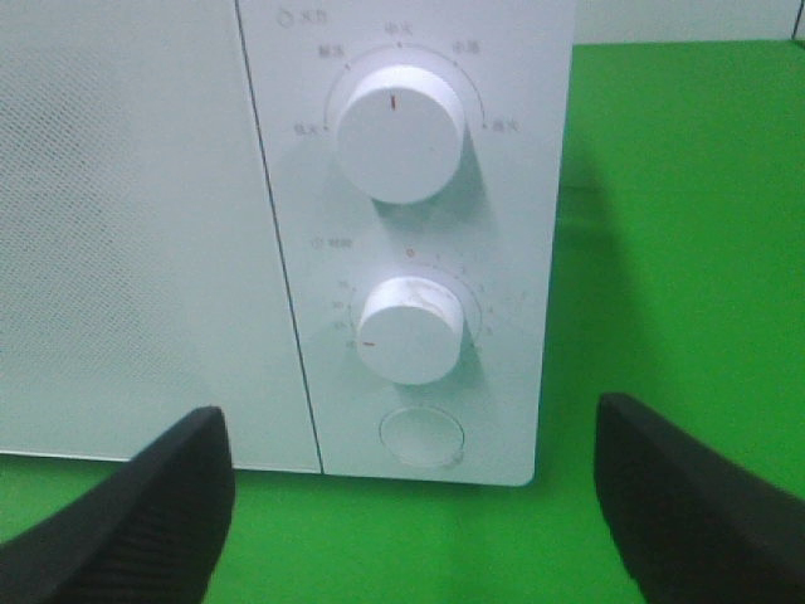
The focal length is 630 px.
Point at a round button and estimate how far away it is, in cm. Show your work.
Location: (421, 436)
Opposite edges: (380, 437), (463, 437)
Apparent size = 463 - 380 = 83 px
Physical size ≈ 3.5 cm
Distance from the camera = focal length · physical size / apparent size = 630 · 3.5 / 83 = 26.6 cm
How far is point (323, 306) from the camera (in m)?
0.232
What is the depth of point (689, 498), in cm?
8.9
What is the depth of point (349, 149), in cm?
18.0
